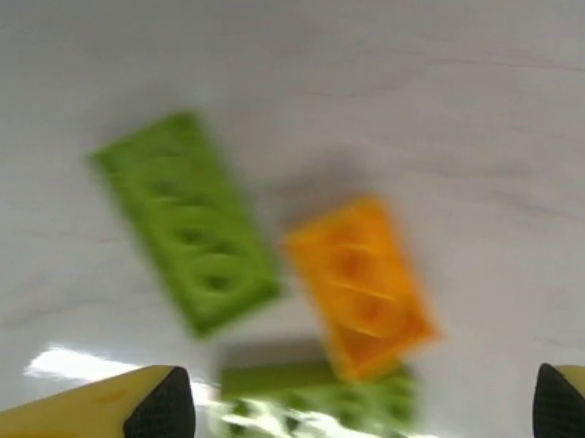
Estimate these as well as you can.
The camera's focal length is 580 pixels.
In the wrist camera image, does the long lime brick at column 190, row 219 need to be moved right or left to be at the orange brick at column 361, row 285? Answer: right
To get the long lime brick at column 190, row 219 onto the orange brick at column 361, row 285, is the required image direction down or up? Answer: down
